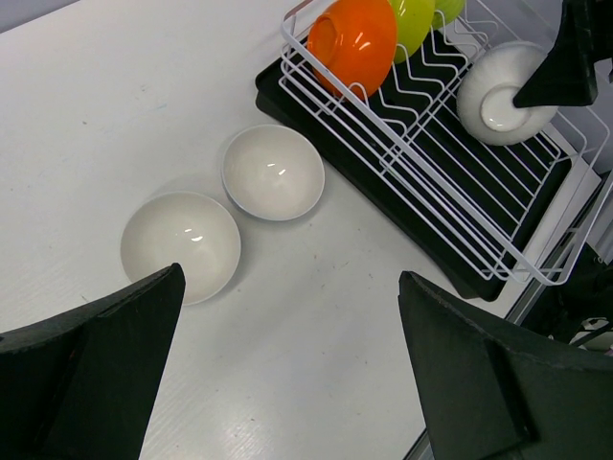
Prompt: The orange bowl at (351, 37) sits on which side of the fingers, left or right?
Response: right

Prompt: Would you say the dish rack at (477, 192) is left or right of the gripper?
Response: right

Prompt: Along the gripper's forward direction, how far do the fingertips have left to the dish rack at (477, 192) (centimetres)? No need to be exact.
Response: approximately 28 centimetres

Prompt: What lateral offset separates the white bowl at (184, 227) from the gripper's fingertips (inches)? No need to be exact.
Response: 5 inches to the left

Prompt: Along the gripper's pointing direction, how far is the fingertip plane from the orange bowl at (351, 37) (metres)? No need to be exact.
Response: approximately 0.32 metres

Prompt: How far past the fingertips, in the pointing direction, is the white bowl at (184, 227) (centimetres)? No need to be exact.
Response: approximately 18 centimetres

